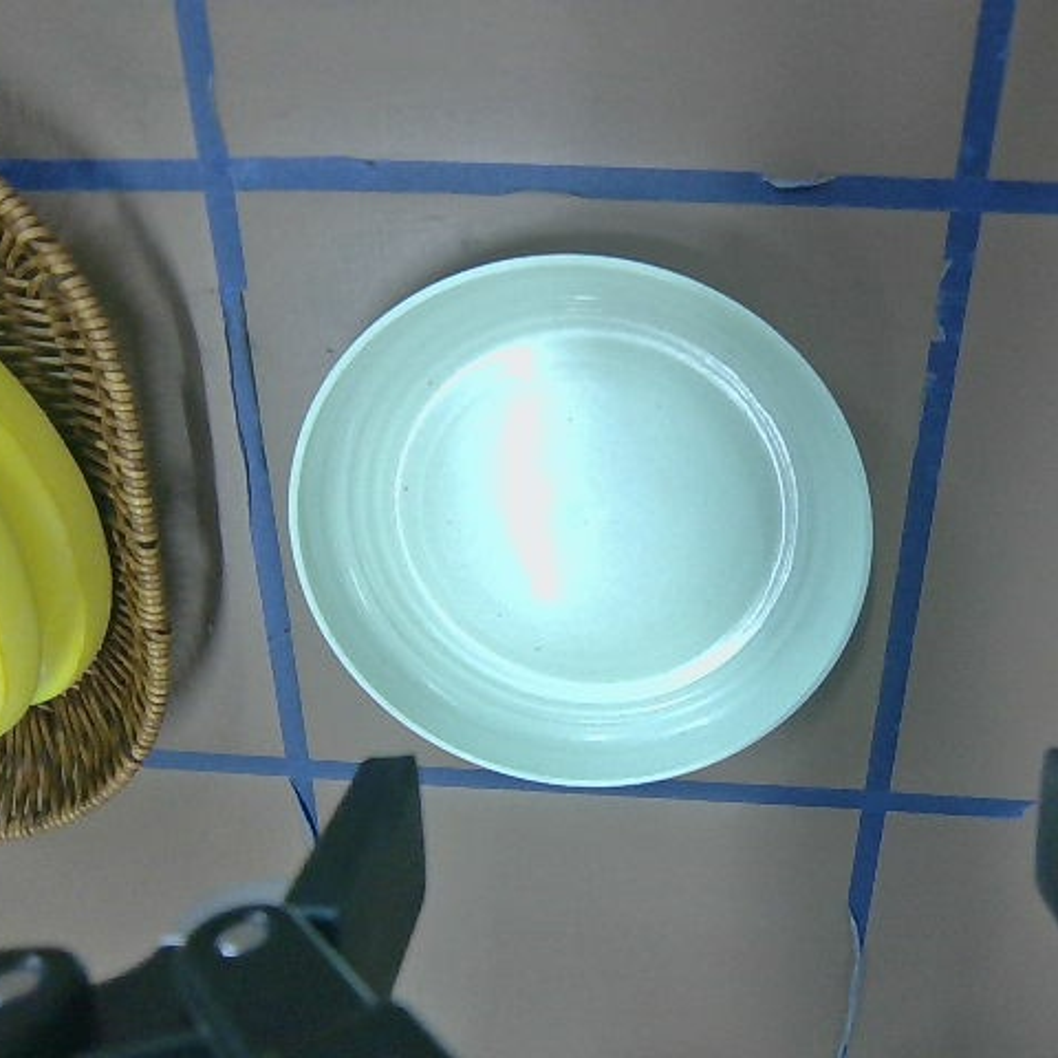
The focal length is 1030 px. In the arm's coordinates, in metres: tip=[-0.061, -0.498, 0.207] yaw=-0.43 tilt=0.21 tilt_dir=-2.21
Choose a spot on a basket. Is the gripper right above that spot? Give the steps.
Basket: pixel (3, 274)
Going straight down, the gripper lands at: (726, 403)
Error right in the picture: about -0.237 m
Error up in the picture: about 0.046 m
Picture right, in the arm's axes = (cos(yaw), sin(yaw)) = (cos(-0.43), sin(-0.43)) = (0.909, -0.417)
Picture up, in the arm's axes = (-sin(yaw), cos(yaw)) = (0.417, 0.909)
Move = error right * picture right + error up * picture up = -0.237 * (0.909, -0.417) + 0.046 * (0.417, 0.909) = (-0.196, 0.141) m
New position = tip + move = (-0.061, -0.498) + (-0.196, 0.141) = (-0.257, -0.357) m
Distance to move = sqrt((-0.196)^2 + 0.141^2) = 0.241 m
Lined up (within 0.02 m)? 0.241 >= 0.02, so no
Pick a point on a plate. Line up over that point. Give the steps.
Plate: pixel (580, 505)
Going straight down, the gripper lands at: (726, 403)
Error right in the picture: about -0.051 m
Error up in the picture: about -0.039 m
Picture right, in the arm's axes = (cos(yaw), sin(yaw)) = (cos(-0.43), sin(-0.43)) = (0.909, -0.417)
Picture up, in the arm's axes = (-sin(yaw), cos(yaw)) = (0.417, 0.909)
Move = error right * picture right + error up * picture up = -0.051 * (0.909, -0.417) + (-0.039) * (0.417, 0.909) = (-0.063, -0.014) m
New position = tip + move = (-0.061, -0.498) + (-0.063, -0.014) = (-0.124, -0.512) m
Distance to move = sqrt((-0.063)^2 + (-0.014)^2) = 0.065 m
Lined up to begin with (within 0.02 m)? 0.065 >= 0.02, so no
